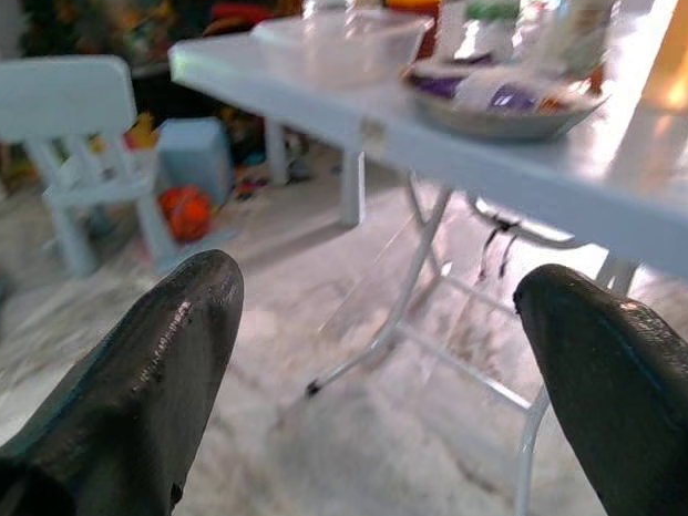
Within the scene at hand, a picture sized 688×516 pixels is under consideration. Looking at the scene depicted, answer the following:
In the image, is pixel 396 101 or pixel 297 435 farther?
pixel 297 435

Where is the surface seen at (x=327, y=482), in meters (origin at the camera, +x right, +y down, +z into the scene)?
(-0.032, 0.437, 0.881)

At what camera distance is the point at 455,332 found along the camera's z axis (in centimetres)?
117.5

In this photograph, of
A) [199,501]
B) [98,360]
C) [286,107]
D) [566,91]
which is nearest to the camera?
[98,360]

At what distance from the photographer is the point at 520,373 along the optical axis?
1.07 metres

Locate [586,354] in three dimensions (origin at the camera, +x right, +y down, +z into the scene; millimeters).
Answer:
(41, 16, 77)

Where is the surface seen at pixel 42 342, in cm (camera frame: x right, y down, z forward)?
(-78.9, 22.2, 118.0)

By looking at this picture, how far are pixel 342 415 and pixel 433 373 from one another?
0.24 metres

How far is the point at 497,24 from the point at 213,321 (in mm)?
481

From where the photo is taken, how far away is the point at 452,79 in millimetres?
371

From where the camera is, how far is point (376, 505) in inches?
33.31

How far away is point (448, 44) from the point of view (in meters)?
0.47

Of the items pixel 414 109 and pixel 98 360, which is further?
pixel 414 109

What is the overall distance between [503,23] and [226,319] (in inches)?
18.73

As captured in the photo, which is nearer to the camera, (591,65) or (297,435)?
(591,65)

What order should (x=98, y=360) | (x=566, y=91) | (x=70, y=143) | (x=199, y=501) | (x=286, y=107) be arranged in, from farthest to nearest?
(x=70, y=143) → (x=199, y=501) → (x=286, y=107) → (x=566, y=91) → (x=98, y=360)

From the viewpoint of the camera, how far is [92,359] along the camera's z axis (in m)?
0.06

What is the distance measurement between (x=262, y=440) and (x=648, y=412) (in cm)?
98.2

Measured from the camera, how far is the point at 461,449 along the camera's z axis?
928mm

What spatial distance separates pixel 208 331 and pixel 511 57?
467mm

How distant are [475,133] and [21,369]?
123.6 cm

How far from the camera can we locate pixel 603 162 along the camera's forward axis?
0.32 metres

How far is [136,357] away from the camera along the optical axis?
0.205 ft
